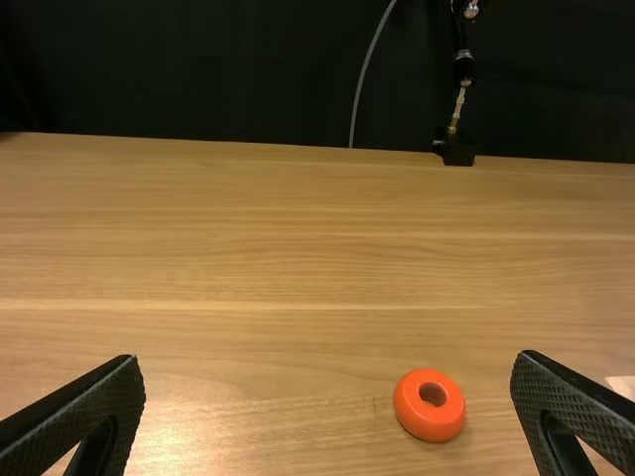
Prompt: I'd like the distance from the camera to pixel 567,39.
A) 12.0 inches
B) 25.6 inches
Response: B)

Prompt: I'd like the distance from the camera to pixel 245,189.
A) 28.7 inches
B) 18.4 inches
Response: B)

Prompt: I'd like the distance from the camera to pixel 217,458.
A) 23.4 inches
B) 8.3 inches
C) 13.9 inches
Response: B)

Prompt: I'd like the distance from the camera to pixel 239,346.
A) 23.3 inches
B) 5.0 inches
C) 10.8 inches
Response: C)

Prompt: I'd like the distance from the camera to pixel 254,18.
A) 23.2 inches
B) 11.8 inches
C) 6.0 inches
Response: A)

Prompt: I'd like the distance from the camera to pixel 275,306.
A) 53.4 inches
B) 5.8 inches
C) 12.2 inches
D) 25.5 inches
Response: C)

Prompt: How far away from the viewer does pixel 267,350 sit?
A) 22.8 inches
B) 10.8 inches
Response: B)

